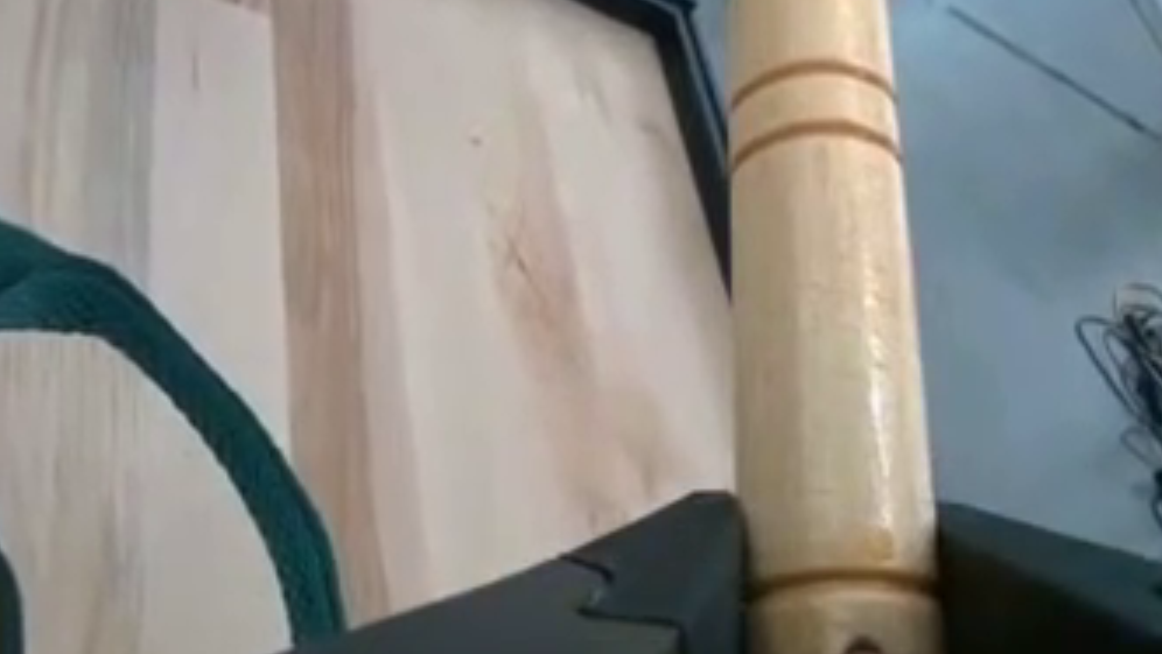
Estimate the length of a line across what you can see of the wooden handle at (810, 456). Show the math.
Actual size ~ 1.6 cm
Opposite edges: (738, 460), (926, 450)
Apparent size = sqrt((926 - 738)**2 + (460 - 450)**2) = 188 px
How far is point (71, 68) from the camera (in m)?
0.381
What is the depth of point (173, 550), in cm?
31.6
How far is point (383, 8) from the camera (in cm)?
50.8
